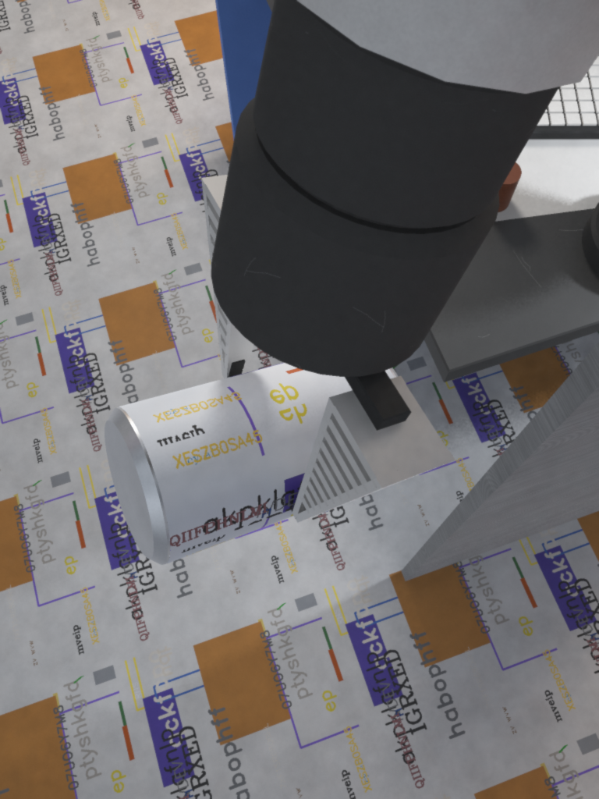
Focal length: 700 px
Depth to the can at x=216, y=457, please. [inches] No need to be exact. about 10 in
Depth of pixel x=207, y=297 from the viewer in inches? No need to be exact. about 60 in
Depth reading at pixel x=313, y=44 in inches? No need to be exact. about 5 in
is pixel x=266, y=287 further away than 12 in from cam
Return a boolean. false
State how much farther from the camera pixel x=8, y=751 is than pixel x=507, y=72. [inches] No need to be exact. about 42 in
